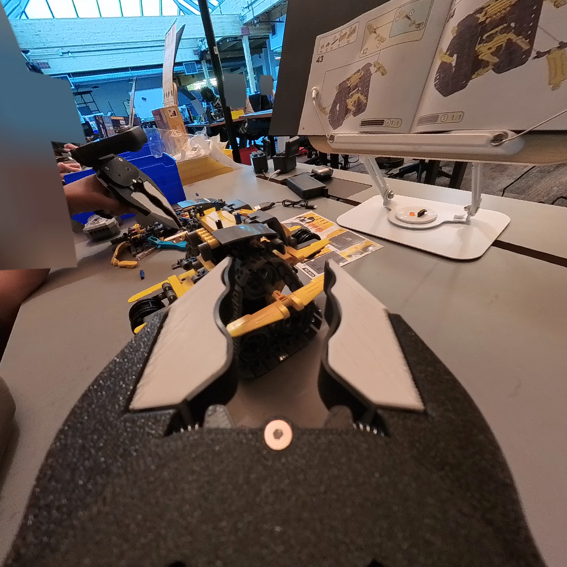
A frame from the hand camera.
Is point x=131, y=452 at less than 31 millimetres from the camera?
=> no
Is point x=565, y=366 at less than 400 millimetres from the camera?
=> yes
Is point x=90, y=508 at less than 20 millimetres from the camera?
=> no
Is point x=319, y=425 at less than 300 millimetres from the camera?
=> yes
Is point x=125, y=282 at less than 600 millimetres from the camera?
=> yes
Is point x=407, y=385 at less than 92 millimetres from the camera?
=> yes
